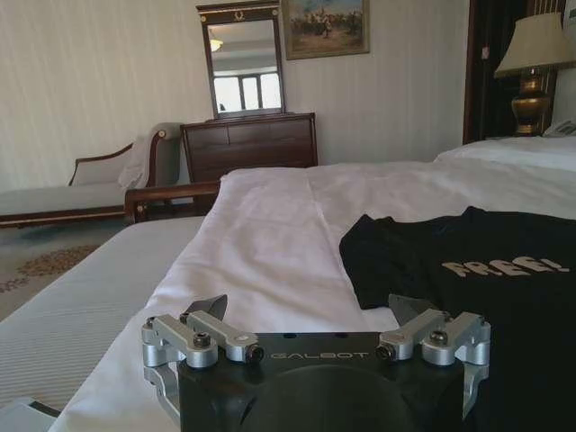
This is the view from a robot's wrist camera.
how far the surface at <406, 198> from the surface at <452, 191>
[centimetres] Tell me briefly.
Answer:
Around 14 cm, point to point.
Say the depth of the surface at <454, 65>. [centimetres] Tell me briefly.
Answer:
Roughly 344 cm.
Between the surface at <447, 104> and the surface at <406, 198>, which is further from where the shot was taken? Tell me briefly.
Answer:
The surface at <447, 104> sits farther back.
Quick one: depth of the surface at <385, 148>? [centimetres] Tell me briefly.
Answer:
Around 363 cm.
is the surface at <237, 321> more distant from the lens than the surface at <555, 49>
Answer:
no
